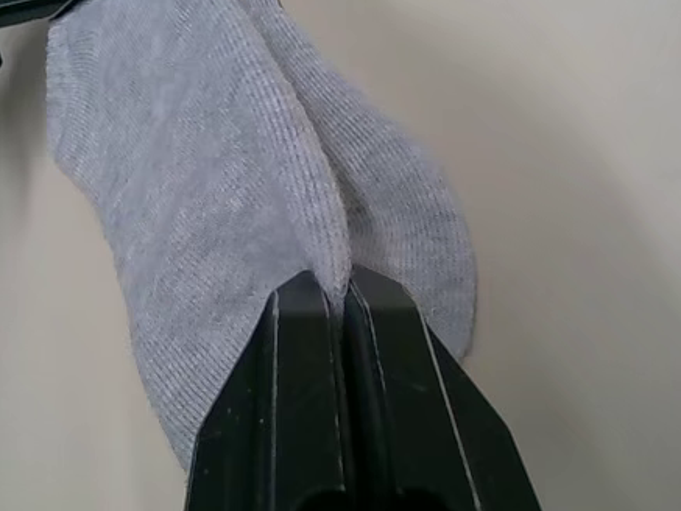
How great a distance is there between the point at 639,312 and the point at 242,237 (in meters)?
0.07

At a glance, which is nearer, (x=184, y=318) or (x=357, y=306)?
(x=357, y=306)

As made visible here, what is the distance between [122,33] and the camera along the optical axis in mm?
168

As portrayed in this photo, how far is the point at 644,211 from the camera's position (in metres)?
0.12

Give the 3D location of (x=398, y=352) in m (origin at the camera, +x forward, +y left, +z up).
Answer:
(0.071, -0.007, -0.011)

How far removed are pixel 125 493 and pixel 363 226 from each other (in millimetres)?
120

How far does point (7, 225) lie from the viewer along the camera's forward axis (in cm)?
26.1

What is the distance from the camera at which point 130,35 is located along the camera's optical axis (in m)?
0.17

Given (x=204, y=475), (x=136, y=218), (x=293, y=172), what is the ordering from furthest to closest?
(x=136, y=218) → (x=293, y=172) → (x=204, y=475)

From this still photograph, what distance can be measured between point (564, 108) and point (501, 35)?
0.084 feet

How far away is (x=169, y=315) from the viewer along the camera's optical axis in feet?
0.42

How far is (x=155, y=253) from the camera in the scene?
0.449 feet

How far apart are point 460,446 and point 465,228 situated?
2.40 inches

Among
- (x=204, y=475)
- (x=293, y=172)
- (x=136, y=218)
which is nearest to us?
(x=204, y=475)

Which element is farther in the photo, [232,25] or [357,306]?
[232,25]

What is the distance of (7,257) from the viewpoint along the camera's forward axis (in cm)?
25.5

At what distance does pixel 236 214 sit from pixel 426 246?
0.121 ft

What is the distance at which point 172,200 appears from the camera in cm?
13.7

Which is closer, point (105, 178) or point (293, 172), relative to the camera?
point (293, 172)

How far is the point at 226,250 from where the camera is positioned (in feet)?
0.39

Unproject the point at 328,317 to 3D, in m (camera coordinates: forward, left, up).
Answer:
(0.076, 0.002, -0.007)

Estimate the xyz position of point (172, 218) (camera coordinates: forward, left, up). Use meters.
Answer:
(0.135, 0.038, 0.008)

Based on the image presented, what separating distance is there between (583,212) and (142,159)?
104mm
